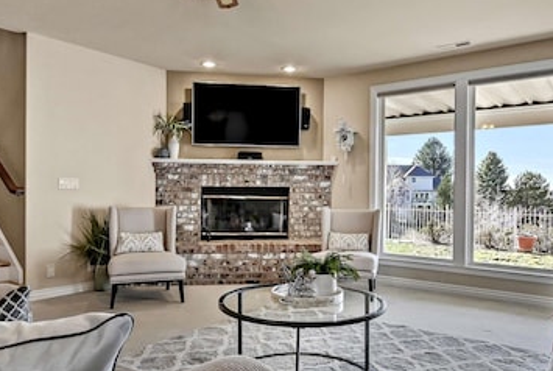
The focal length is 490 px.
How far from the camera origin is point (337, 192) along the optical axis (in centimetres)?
609

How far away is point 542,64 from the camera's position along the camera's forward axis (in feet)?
15.0

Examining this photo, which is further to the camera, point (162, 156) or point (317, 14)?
point (162, 156)

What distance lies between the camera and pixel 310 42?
479 cm

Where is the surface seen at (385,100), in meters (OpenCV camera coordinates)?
(1.32, -1.01, 5.83)

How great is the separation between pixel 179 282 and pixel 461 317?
2.59 metres

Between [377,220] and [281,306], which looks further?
[377,220]

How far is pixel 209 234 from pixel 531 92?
392cm

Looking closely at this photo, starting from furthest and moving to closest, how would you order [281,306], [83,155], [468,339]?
1. [83,155]
2. [468,339]
3. [281,306]

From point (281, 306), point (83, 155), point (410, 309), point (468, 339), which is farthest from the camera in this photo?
point (83, 155)

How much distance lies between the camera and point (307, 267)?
2.85 meters

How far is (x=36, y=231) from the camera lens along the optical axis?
15.8 feet

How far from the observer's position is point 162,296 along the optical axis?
4827 millimetres

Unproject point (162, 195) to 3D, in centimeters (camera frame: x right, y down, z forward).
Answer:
(-137, 13, 593)

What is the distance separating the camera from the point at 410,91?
5.54 meters

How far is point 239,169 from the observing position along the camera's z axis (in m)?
6.05

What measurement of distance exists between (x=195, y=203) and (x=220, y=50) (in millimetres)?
1874

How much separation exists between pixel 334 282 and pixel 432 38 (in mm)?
2835

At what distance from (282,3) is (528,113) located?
283 cm

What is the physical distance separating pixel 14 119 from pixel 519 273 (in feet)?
17.2

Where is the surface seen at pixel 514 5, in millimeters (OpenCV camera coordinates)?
(1826, -1373, 3706)

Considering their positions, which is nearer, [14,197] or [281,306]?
[281,306]

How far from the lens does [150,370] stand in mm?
2859
